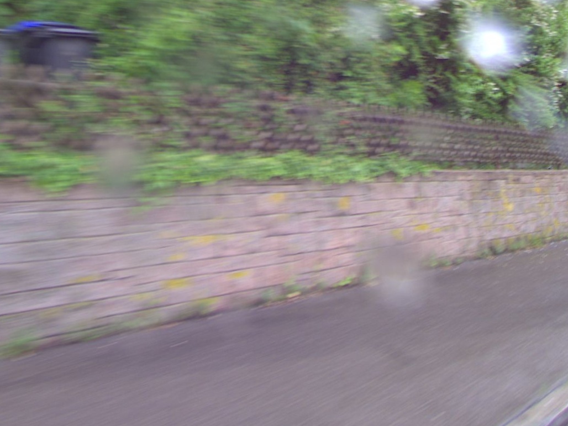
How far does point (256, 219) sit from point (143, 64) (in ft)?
5.23

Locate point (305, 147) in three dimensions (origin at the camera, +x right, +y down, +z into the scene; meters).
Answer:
(0.22, -0.64, 5.55)

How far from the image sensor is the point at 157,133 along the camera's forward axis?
13.8 feet

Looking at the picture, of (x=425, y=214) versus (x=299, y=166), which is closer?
(x=299, y=166)

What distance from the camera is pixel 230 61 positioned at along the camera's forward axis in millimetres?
4881

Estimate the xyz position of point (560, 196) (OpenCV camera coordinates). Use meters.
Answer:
(4.75, -0.28, 9.60)

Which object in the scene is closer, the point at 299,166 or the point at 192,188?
the point at 192,188

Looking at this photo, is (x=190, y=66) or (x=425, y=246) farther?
(x=425, y=246)

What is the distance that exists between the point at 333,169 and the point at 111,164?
234cm

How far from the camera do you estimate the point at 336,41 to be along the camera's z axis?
21.7 feet

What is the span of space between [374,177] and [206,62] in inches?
88.2

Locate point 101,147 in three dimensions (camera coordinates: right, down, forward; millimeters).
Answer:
(-1350, -463, 3984)

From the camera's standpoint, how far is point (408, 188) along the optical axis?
6481mm

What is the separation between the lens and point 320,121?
5.72 metres

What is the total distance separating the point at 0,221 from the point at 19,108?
28.8 inches

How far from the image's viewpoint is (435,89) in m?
9.17

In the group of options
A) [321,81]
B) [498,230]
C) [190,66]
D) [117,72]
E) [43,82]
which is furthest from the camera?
[498,230]

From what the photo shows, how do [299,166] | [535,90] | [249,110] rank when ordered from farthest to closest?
1. [535,90]
2. [249,110]
3. [299,166]

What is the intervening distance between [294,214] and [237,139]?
0.90 metres

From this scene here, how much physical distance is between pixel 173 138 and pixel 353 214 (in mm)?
2239

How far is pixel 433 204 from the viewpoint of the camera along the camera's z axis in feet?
22.6

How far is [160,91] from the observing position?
4.23m

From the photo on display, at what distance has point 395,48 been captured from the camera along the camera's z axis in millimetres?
7252
